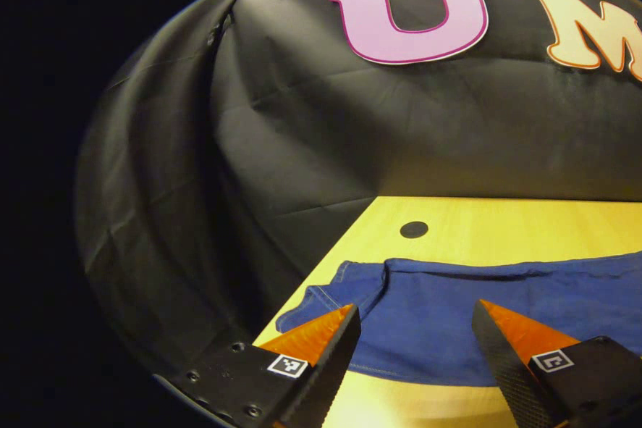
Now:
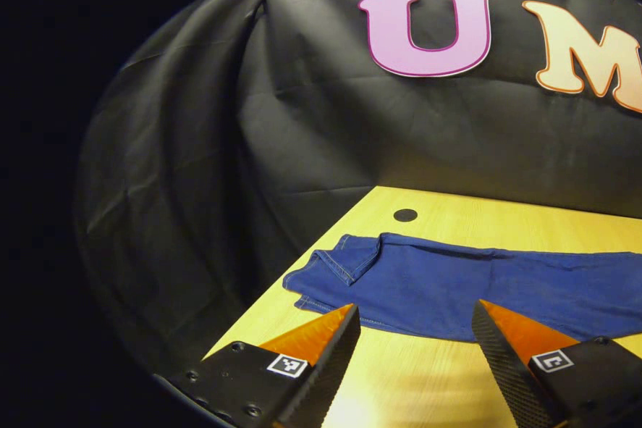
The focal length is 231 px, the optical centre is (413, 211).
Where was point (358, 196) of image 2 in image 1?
[358, 211]
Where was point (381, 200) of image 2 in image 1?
[385, 214]
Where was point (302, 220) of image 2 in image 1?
[300, 241]
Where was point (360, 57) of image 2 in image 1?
[338, 51]
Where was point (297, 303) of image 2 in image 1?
hidden
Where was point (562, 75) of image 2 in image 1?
[575, 49]
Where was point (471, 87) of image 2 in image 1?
[474, 70]
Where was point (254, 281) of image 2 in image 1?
[258, 309]
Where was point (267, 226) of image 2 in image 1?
[264, 250]
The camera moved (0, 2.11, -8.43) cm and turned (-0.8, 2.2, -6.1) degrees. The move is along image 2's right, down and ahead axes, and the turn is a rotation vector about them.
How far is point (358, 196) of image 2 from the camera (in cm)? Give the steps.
In image 1: (358, 211)
Lens distortion: small
Without the rotation = (358, 211) rotated by (0.8, -2.2, 6.1) degrees = (349, 201)
Shift in x = 349 - 358 = -9 px, too small to triangulate
Depth ≈ 63.8 cm
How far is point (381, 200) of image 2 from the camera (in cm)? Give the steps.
In image 1: (385, 214)
Lens distortion: small
Without the rotation = (385, 214) rotated by (0.8, -2.2, 6.1) degrees = (376, 207)
Shift in y = 207 - 200 = 7 px, too small to triangulate
Depth ≈ 57.0 cm
